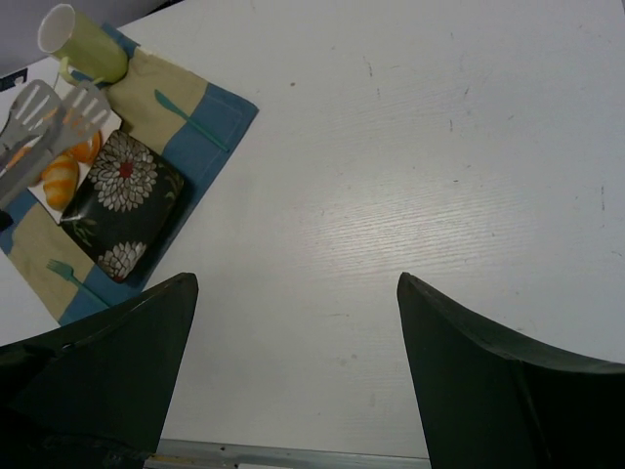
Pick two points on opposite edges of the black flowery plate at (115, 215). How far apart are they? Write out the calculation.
Real size ≈ 19.4 cm
Edge pixels: (90, 257), (153, 153)
Size in pixels = √((153 − 90)² + (257 − 153)²) = 122 px
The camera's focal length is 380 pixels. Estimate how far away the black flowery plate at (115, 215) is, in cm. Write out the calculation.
Distance from the camera = focal length × real size ÷ size in pixels = 380 × 19.4 ÷ 122 = 60.4 cm
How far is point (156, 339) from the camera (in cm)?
11.2
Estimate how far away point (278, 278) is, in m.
0.50
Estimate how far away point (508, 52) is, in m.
0.44
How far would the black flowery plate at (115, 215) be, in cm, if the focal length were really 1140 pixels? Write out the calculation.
Distance from the camera = focal length × real size ÷ size in pixels = 1140 × 19.4 ÷ 122 = 181.3 cm
